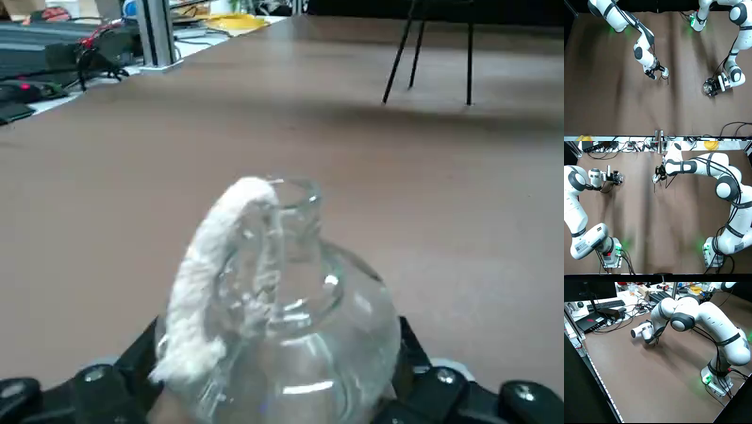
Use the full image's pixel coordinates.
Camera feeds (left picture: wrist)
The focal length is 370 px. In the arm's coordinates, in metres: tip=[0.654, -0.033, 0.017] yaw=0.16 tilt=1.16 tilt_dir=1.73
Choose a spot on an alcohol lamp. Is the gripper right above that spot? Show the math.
Alcohol lamp: pixel (282, 329)
Where the gripper would land: (285, 346)
Error right in the image ≈ 0.003 m
Error up in the image ≈ -0.034 m (measured parallel to the ground, though from here the point appears above the landing spot)
Image right, in the arm's axes = (cos(yaw), sin(yaw)) = (cos(0.16), sin(0.16)) = (0.987, 0.159)
Image up, in the arm's axes = (-sin(yaw), cos(yaw)) = (-0.159, 0.987)
Move = error right * image right + error up * image up = 0.003 * (0.987, 0.159) + (-0.034) * (-0.159, 0.987) = (0.008, -0.033) m
Goal = tip + move = (0.654, -0.033) + (0.008, -0.033) = (0.662, -0.066) m
Distance to move = sqrt(0.008^2 + (-0.033)^2) = 0.034 m
Lined up (within 0.02 m)? 0.034 >= 0.02, so no
